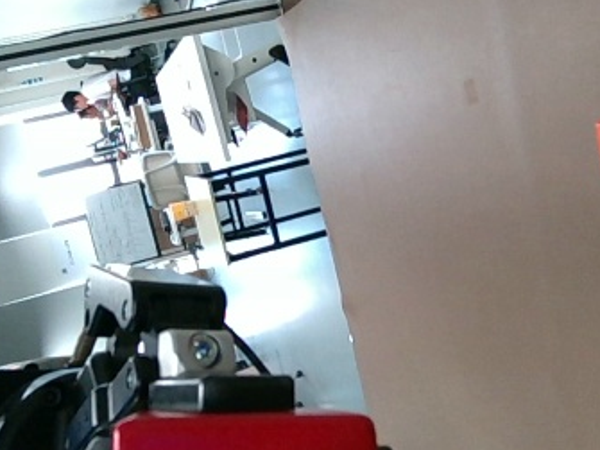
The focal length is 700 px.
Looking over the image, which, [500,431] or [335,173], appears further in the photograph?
[335,173]

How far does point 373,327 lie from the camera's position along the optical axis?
1.41m

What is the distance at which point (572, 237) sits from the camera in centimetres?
71.3

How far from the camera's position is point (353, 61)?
1149 mm

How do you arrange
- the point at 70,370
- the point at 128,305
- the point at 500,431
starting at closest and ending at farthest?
the point at 128,305, the point at 70,370, the point at 500,431

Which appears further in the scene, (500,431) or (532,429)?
(500,431)

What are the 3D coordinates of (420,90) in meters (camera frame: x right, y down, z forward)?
(0.164, -0.184, 0.950)

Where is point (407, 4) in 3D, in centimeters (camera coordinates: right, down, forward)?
(14.3, -29.3, 92.1)

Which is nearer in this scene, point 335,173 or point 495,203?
point 495,203

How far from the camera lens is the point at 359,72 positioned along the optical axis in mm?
1135

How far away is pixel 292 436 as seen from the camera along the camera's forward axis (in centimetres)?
13.1

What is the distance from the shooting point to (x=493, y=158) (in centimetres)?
81.7

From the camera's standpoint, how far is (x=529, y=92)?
71.8cm

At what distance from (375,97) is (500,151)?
0.35 m

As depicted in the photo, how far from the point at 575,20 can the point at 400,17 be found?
14.11 inches

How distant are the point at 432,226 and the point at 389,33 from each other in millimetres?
287

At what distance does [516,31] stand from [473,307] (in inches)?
15.71

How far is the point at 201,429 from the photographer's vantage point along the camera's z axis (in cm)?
12.9

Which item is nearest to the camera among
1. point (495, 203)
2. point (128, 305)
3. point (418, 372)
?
point (128, 305)

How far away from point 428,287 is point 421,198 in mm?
152

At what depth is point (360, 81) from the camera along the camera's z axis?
3.761 feet

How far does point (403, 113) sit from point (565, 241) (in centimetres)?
36.6

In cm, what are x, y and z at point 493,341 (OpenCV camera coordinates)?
(26.0, 15.6, 93.2)
